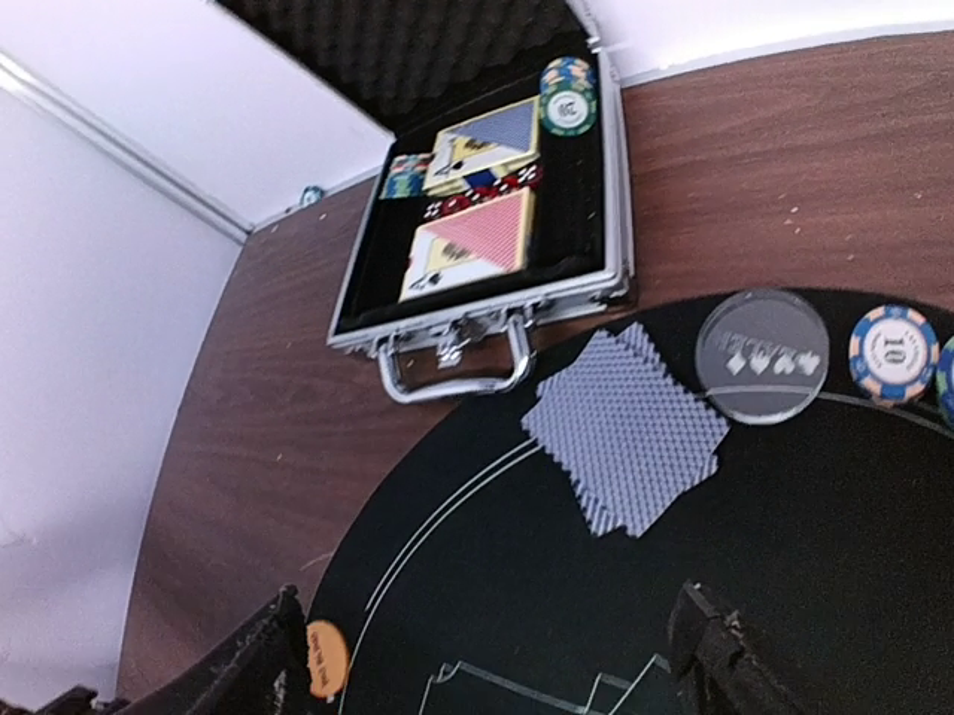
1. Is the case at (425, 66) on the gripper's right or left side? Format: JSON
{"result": "left"}
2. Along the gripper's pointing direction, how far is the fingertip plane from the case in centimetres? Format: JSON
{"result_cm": 35.7}
